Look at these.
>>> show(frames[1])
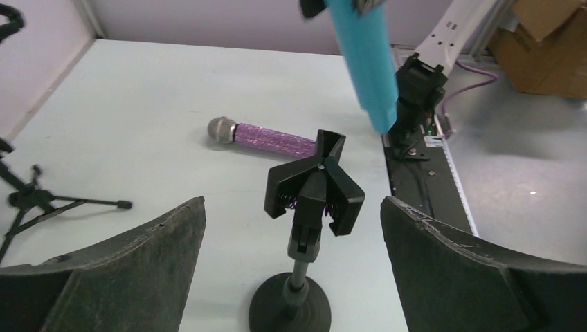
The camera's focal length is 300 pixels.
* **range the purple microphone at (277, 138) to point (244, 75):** 24.6 cm
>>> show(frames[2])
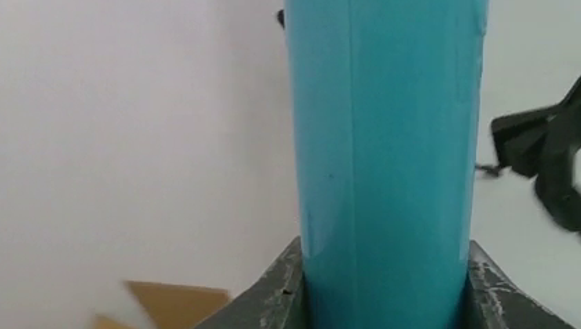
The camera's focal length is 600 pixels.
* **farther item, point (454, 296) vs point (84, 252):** point (84, 252)
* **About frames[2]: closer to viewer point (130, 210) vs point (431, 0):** point (431, 0)
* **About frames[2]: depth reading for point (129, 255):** 78.0 cm
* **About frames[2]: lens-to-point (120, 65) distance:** 74.7 cm
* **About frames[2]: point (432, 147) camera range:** 9.5 cm
